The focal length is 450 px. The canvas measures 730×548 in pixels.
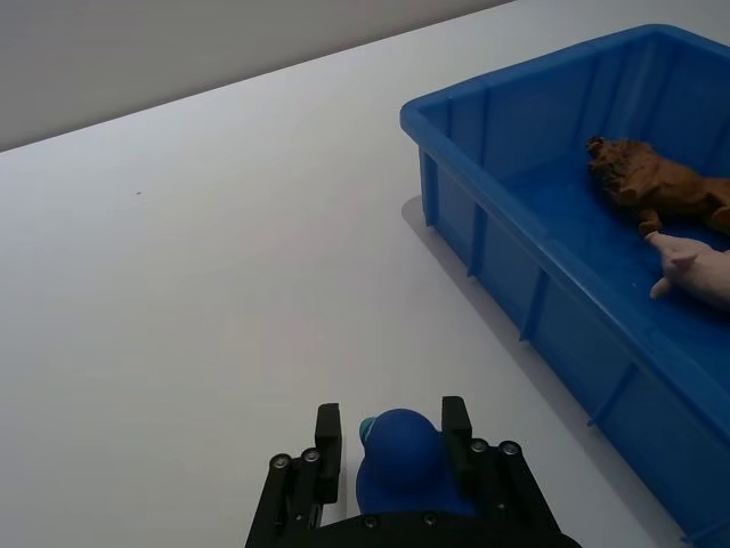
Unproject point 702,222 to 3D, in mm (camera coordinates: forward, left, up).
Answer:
(239, -180, 24)

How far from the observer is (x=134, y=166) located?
326mm

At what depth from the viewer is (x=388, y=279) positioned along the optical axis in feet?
0.81

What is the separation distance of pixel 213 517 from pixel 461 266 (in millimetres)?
169

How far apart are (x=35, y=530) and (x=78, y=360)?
75 mm

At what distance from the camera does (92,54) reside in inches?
14.23

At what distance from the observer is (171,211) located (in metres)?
0.29

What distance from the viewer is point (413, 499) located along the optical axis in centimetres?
14.2

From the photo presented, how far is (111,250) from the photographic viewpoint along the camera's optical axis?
0.880 ft

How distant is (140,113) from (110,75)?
4.2 cm

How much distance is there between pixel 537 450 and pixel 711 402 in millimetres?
84

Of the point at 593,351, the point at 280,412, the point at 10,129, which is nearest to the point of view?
the point at 593,351

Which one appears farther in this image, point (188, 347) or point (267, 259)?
point (267, 259)

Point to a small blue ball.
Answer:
[399, 454]

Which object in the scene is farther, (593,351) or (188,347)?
(188,347)

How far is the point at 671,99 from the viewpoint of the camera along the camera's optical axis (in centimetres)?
26.1

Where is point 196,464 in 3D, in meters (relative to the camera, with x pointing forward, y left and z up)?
(0.191, 0.073, -0.084)

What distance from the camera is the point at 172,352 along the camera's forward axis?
0.23 m
